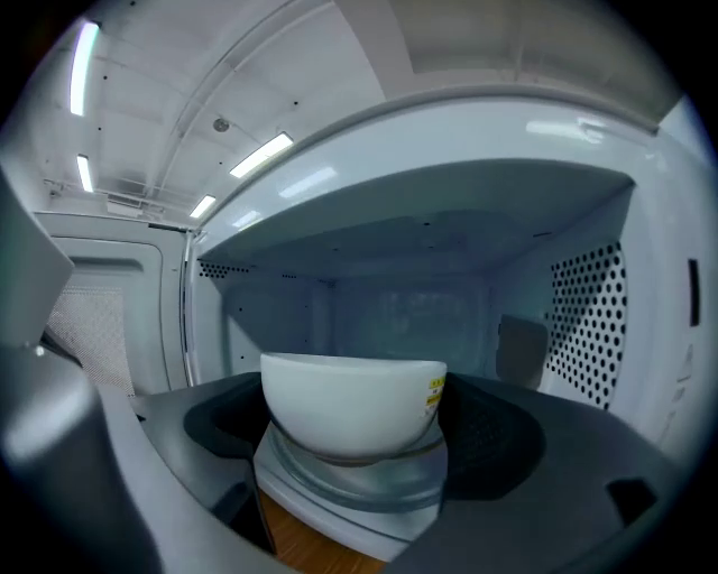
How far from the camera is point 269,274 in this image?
0.222 meters

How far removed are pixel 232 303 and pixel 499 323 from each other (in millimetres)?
315

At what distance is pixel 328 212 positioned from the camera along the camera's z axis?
0.233 feet

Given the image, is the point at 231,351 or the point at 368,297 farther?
the point at 368,297

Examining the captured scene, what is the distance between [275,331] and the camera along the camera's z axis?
0.237 m

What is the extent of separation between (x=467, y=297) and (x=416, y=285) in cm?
8.3

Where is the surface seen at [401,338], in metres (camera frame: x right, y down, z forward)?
(0.075, 0.085, 0.285)

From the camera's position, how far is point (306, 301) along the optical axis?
0.302 metres

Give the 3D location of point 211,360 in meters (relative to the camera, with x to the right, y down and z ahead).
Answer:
(-0.160, 0.078, 0.143)

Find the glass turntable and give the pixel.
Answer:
[348,477]

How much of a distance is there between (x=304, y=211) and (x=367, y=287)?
0.255 m

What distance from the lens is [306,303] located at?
0.302 meters

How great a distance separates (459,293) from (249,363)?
32.0 cm

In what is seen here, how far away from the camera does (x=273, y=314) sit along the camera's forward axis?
233 mm

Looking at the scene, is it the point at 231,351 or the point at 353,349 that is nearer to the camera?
the point at 231,351

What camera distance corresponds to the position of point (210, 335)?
14.5 centimetres

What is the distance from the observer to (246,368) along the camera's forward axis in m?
0.186

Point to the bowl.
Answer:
(348,409)
